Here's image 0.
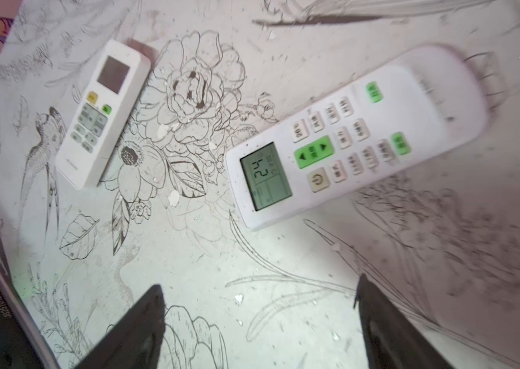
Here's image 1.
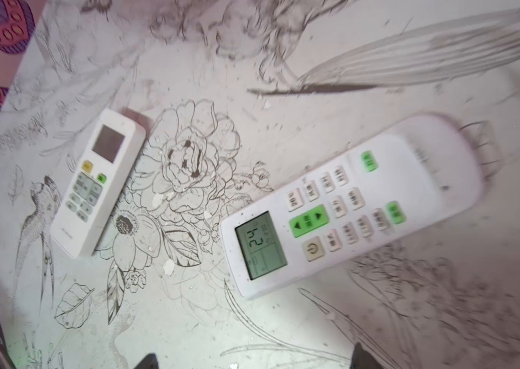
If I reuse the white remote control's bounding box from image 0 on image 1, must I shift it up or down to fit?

Down.

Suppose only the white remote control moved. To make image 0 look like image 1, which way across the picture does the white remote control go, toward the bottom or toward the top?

Toward the bottom.

